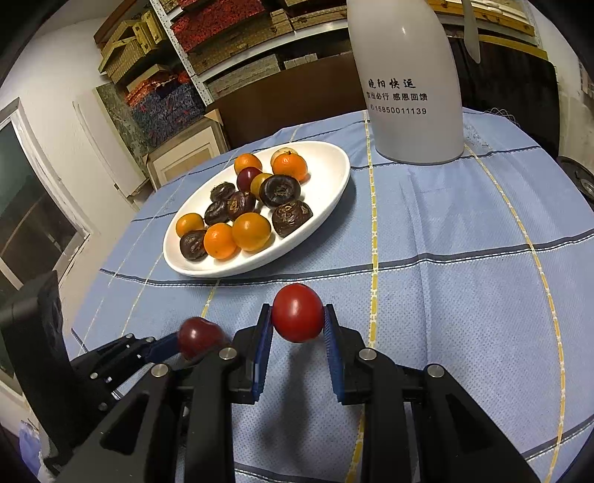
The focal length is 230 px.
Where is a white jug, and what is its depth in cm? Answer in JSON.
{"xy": [399, 114], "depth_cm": 21.4}
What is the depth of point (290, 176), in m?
0.247
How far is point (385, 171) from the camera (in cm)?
26.1
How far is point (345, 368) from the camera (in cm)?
7.4
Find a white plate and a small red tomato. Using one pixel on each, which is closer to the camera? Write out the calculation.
White plate: at (329, 165), depth ≈ 27.4 cm
Small red tomato: at (297, 309), depth ≈ 11.4 cm
Depths: 11.4 < 27.4
Closer: small red tomato
